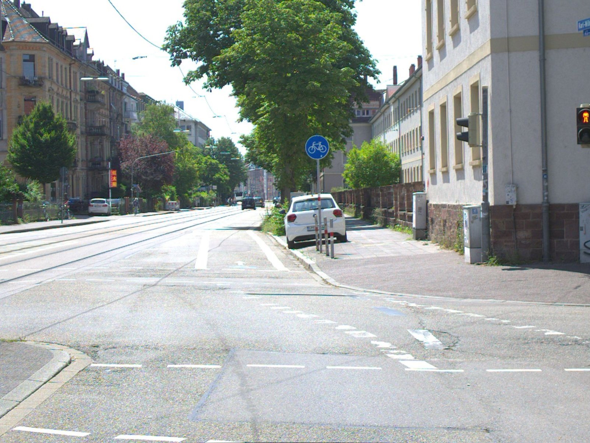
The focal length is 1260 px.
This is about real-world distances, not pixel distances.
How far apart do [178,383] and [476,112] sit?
17.7 metres

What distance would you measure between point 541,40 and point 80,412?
15861 millimetres

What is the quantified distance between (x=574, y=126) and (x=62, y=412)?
618 inches

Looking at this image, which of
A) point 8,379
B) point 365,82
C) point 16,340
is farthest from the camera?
point 365,82

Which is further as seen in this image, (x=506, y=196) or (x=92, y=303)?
(x=506, y=196)

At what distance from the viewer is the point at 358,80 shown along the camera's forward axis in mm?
58747

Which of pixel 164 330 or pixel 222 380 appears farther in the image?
pixel 164 330

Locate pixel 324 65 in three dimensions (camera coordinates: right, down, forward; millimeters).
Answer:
(1175, -6232, 50869)

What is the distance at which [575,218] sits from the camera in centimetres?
2284

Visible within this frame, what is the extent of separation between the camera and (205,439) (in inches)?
317

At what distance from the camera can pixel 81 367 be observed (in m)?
11.1

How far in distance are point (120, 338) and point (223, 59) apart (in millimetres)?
48153

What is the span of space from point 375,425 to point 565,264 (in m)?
14.6

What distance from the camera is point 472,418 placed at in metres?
8.97

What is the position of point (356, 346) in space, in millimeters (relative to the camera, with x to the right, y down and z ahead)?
(621, 1251, 12774)

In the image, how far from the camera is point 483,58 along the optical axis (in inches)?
1004

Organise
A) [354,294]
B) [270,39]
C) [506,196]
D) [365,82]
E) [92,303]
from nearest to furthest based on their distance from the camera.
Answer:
1. [92,303]
2. [354,294]
3. [506,196]
4. [270,39]
5. [365,82]

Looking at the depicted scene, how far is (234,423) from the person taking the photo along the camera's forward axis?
8.59 m

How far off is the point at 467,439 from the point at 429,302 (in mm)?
10384

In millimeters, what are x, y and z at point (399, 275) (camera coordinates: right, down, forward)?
(1947, 988, 23501)

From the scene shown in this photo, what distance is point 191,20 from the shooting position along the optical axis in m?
61.2

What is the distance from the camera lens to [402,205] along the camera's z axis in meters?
49.5

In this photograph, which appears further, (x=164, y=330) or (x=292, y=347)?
(x=164, y=330)
